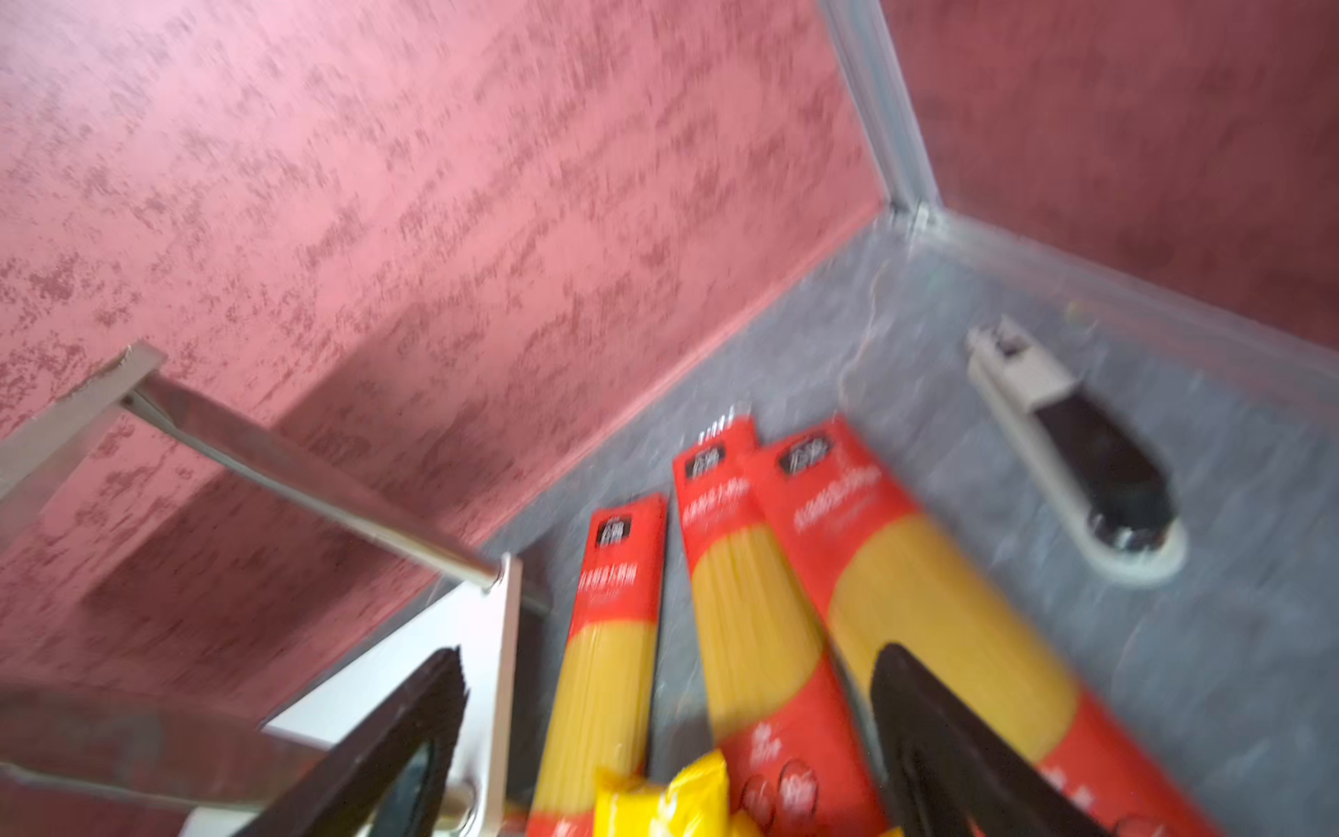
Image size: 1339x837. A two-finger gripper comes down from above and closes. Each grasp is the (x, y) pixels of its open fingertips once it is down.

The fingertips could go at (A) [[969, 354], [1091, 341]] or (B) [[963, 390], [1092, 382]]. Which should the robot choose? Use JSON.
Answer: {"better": "B", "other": "off_balance"}

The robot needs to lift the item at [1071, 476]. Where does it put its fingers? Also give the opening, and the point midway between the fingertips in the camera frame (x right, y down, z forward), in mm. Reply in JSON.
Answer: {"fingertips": [[1004, 451], [1130, 416]], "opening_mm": 55, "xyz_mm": [213, 14, 248]}

